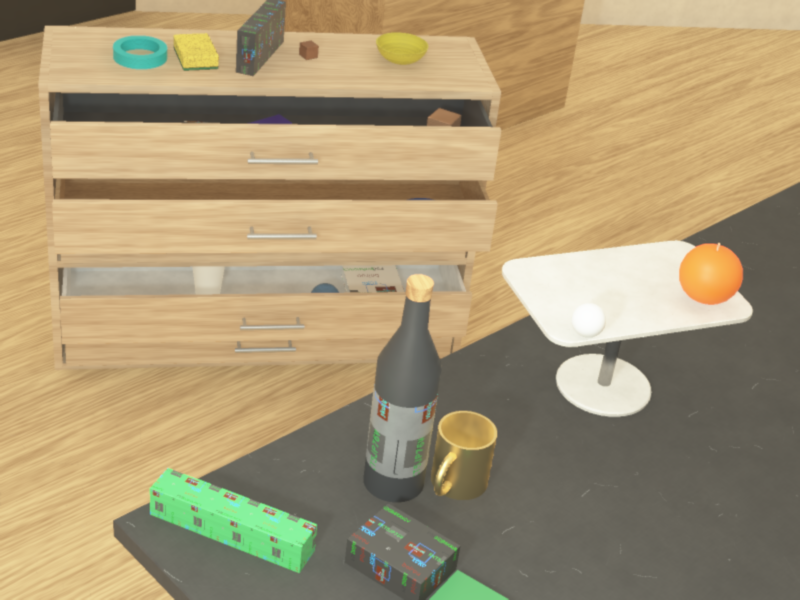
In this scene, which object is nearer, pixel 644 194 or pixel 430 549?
pixel 430 549

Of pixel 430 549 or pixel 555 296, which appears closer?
pixel 430 549

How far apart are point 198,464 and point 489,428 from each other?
118.8 cm

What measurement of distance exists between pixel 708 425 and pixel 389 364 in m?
0.527

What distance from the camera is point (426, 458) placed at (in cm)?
162.4

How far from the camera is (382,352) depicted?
1.553 meters

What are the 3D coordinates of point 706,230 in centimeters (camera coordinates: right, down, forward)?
(51.5, -11.7, 225.0)

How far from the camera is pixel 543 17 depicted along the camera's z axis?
391.0cm

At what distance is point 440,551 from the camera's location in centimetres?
152.1

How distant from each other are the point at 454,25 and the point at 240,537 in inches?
93.49

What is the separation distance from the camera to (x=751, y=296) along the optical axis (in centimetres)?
209.7

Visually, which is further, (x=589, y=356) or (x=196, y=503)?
(x=589, y=356)

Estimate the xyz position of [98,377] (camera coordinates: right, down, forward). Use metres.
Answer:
(-0.653, 0.168, 2.901)

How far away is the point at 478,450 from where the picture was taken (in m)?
1.608

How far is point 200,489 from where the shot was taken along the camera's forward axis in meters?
1.558

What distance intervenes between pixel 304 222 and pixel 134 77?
43.0cm

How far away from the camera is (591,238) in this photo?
358.5 cm
